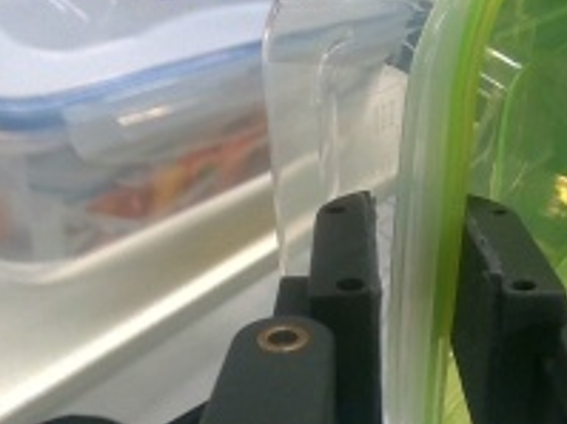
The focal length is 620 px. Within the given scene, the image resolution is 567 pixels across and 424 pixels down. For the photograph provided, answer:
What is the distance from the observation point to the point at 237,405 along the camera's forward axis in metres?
0.065

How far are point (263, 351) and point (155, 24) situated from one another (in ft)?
0.500

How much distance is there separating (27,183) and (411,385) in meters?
0.121

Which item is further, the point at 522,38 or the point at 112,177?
the point at 112,177

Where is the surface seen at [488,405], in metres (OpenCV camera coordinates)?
(0.029, 0.028, 0.084)

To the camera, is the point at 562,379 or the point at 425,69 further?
the point at 425,69

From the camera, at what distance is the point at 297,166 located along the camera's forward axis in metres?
0.177

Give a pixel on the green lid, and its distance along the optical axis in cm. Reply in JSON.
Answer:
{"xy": [542, 106], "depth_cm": 17.3}

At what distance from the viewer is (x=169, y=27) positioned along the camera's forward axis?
0.666 ft

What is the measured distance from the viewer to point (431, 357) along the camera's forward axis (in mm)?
103

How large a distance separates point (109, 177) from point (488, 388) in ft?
0.470

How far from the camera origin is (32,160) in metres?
0.173

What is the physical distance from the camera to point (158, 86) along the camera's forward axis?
0.182m

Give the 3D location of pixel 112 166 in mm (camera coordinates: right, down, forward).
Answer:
(-50, -13, 193)

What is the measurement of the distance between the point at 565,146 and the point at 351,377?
0.133m

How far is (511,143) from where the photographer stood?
0.557 feet

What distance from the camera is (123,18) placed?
0.200 meters
